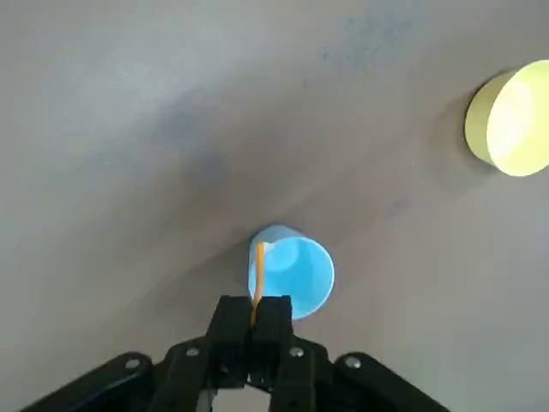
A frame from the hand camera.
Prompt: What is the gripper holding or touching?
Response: a thin orange stick-like object

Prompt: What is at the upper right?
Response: It is a pale yellow cup.

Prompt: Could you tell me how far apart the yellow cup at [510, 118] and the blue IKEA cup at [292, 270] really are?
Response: 316 mm

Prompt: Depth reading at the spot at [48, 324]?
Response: 329 mm

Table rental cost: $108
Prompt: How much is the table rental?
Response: $108

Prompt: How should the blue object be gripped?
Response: gently, by its rim

